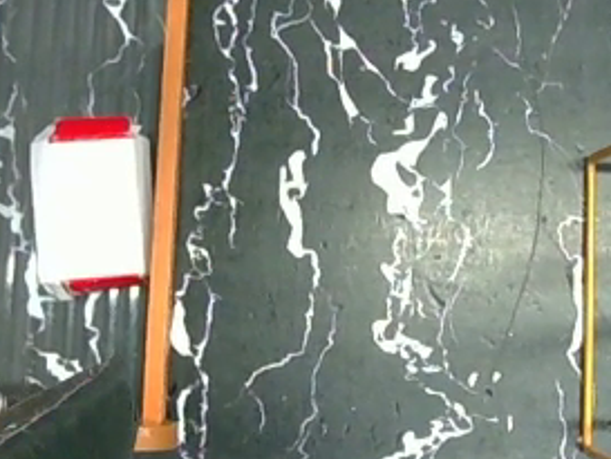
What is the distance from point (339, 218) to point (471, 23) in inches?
4.73

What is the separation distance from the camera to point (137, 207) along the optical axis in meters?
0.42

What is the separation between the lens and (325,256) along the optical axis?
435 mm

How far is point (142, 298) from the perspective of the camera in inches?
17.03

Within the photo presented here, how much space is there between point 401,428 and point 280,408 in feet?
0.20

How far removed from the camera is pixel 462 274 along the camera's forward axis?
0.43 metres

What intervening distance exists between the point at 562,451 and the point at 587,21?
0.719ft

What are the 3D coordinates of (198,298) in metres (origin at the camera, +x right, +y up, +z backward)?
(-0.051, -0.034, -0.435)

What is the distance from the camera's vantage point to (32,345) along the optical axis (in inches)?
17.04

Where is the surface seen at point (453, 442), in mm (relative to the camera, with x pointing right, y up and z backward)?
(73, -105, -424)

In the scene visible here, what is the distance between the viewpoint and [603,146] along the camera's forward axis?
43.7cm

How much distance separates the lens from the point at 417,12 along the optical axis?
17.60 inches

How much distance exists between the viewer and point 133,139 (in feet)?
1.39

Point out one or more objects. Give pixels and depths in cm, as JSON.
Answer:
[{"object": "small white-and-red box", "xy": [90, 207], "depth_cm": 41.9}]

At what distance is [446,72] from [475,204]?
6.8cm
